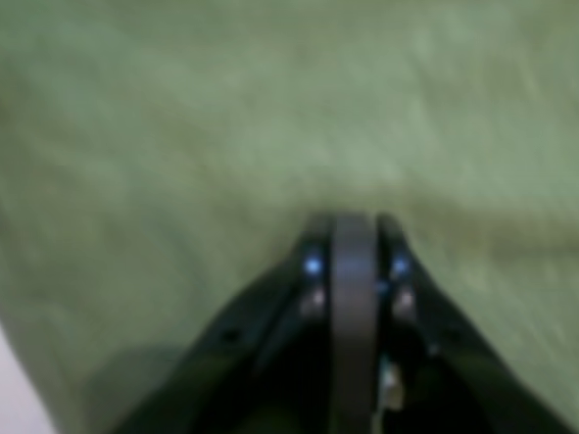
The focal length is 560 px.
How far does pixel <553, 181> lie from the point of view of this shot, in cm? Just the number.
13
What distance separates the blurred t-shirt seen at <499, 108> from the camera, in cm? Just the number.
14
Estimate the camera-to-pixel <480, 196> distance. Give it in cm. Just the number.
13
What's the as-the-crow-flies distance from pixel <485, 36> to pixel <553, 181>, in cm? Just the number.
4
